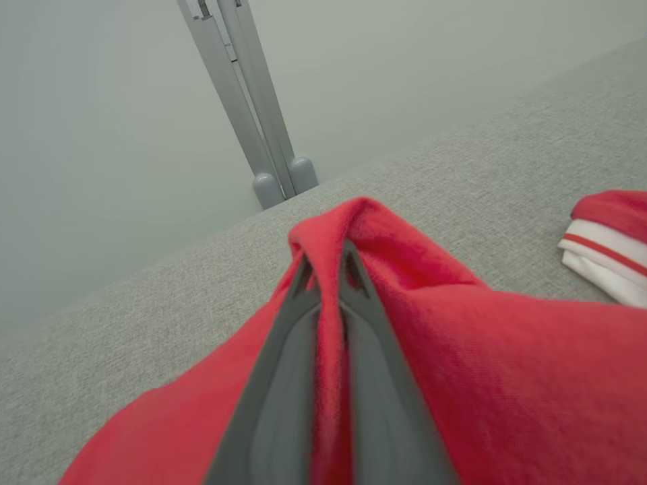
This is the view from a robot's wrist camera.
[INFO] more distant of the spot at (525, 169) / the spot at (58, 129): spot at (58, 129)
[INFO] line length the spot at (234, 99) to the spot at (74, 393) (metres): 0.403
[INFO] less depth (the spot at (265, 193) vs the spot at (74, 393)): spot at (74, 393)
[INFO] the spot at (234, 99) distance from lens (metres): 0.455
[INFO] the spot at (466, 23) depth beyond the spot at (60, 339) (metres): 0.331
